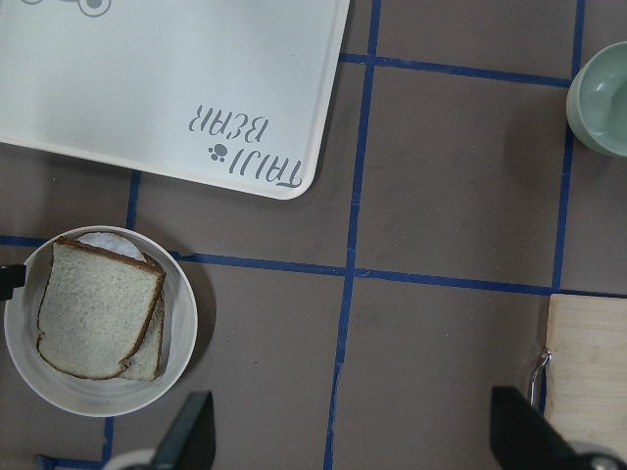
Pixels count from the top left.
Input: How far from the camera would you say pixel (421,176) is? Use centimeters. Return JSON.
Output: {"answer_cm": 51.0}
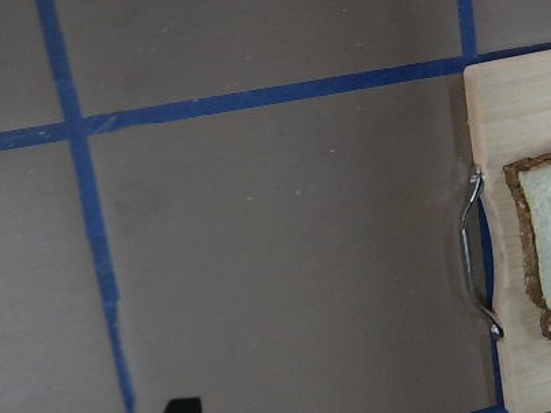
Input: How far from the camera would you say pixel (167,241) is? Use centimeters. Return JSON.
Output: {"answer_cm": 37.8}
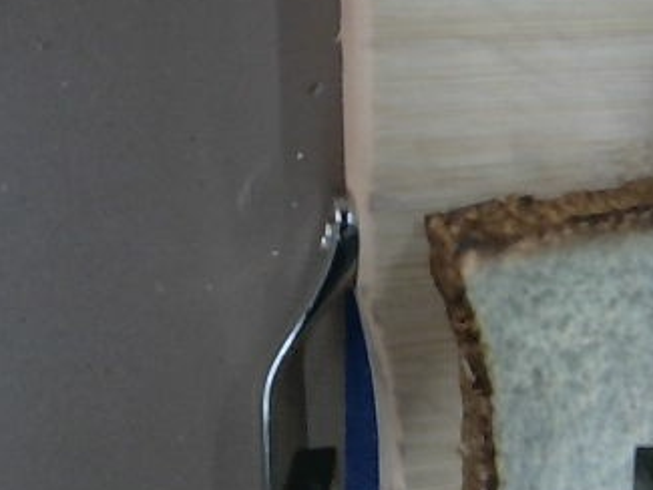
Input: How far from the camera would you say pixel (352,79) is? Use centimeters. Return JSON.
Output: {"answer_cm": 15.6}
